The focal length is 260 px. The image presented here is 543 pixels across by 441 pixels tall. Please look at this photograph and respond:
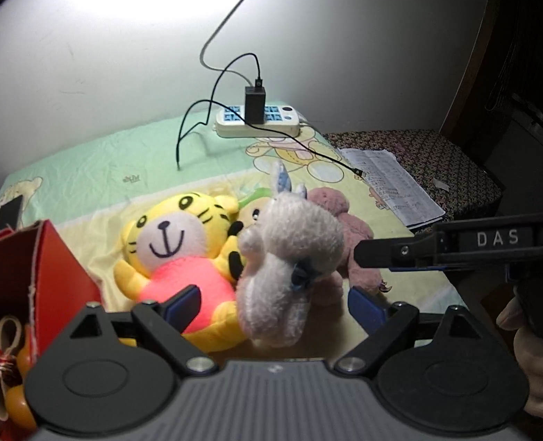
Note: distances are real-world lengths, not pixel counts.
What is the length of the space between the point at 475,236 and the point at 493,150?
8.431 ft

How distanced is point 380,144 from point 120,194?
78.6cm

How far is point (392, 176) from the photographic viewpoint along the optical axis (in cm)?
65.9

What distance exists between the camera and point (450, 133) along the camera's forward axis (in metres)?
1.011

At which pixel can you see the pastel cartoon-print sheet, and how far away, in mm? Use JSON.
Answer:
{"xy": [138, 162], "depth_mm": 419}

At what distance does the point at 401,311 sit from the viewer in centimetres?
8.8

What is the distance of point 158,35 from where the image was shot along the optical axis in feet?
1.264

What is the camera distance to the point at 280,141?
1.626ft

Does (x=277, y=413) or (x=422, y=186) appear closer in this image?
(x=277, y=413)

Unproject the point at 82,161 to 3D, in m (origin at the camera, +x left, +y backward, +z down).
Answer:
(0.387, -0.413, -0.122)

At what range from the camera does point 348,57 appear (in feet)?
1.984

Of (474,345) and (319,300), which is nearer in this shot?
(474,345)

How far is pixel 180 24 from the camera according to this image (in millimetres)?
387

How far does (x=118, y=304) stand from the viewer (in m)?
0.243

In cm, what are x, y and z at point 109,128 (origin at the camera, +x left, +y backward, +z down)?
(36.9, -47.5, -21.0)

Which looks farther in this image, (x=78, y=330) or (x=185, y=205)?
(x=185, y=205)

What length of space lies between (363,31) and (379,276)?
67.5 centimetres

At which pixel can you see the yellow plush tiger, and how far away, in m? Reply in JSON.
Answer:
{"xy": [172, 245], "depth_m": 0.223}

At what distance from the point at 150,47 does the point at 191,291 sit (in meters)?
0.518
